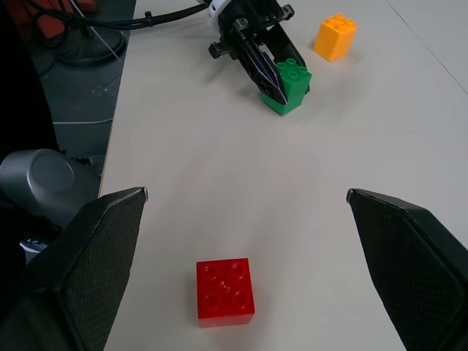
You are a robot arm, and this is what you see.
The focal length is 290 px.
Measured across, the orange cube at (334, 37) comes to 4.0 cm.
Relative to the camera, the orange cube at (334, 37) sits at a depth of 31.4 cm.
